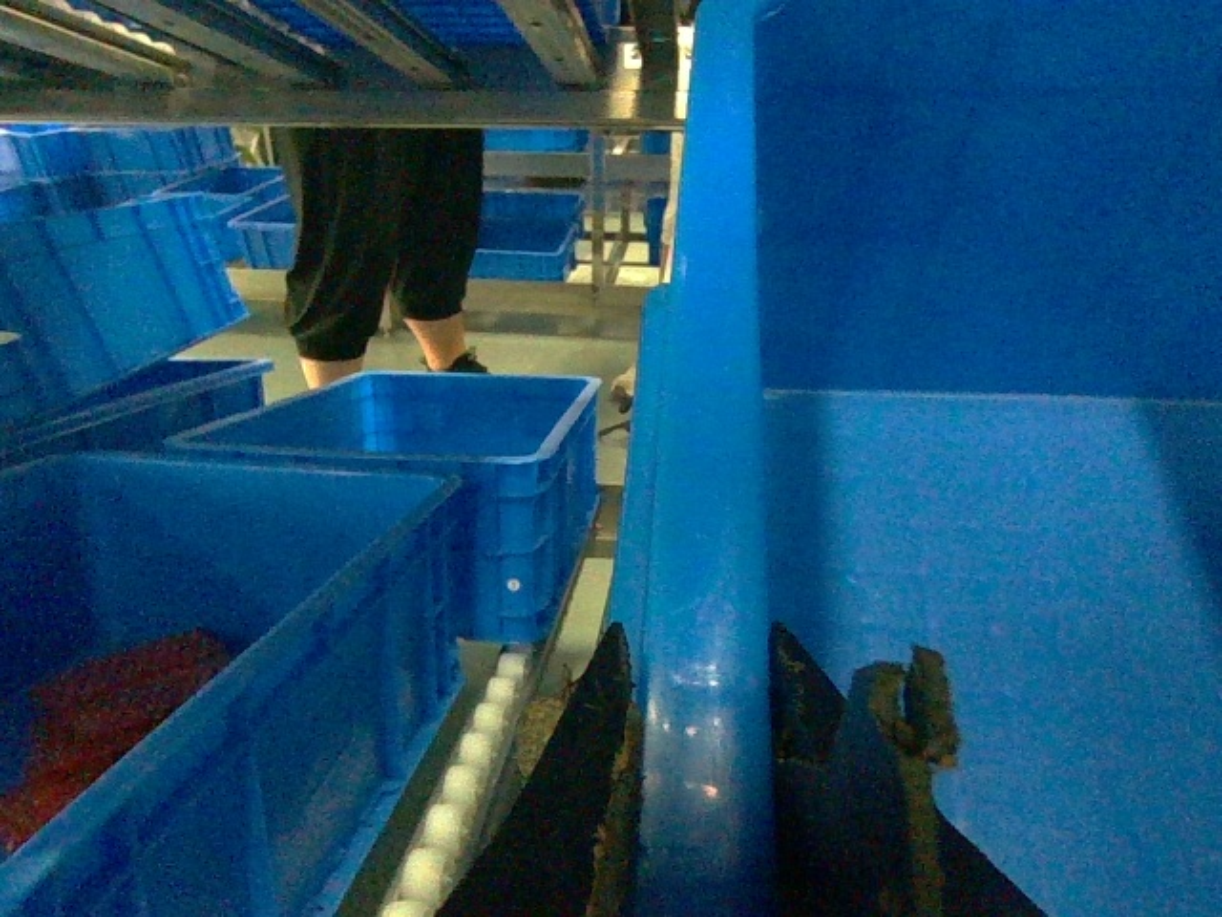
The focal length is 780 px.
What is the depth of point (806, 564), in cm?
27.3
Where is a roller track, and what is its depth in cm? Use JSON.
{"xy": [468, 765], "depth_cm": 52.3}
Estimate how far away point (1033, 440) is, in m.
0.295
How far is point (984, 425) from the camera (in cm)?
29.9
